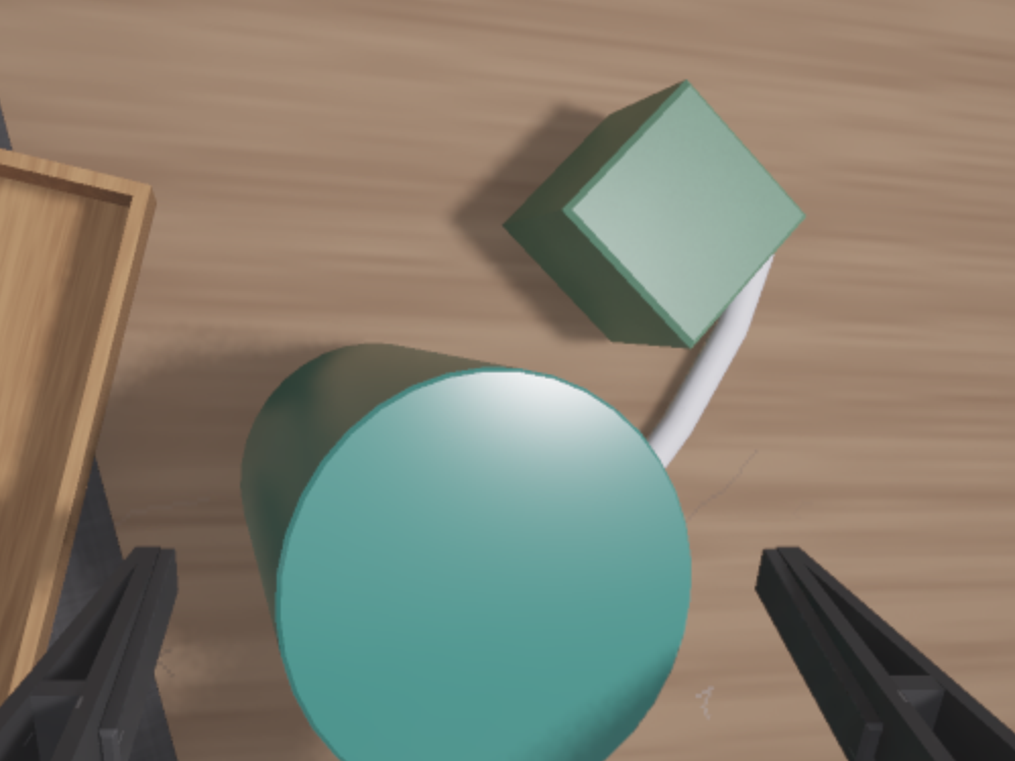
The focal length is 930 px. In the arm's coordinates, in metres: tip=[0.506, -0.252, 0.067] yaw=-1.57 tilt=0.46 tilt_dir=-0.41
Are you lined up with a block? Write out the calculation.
Block: at (655, 220)
Going straight down, the gripper lands at: (376, 479)
Error right in the picture ~ 0.042 m
Error up in the picture ~ 0.049 m
Picture right, in the arm's axes = (cos(yaw), sin(yaw)) = (cos(-1.57), sin(-1.57)) = (0.001, -1.000)
Picture up, in the arm's axes = (-sin(yaw), cos(yaw)) = (1.000, 0.001)
Move = error right * picture right + error up * picture up = 0.042 * (0.001, -1.000) + 0.049 * (1.000, 0.001) = (0.049, -0.042) m
New position = tip + move = (0.506, -0.252) + (0.049, -0.042) = (0.555, -0.294) m
Distance to move = sqrt(0.049**2 + (-0.042)**2) = 0.065 m
Lined up (within 0.02 m)? 0.065 >= 0.02, so no
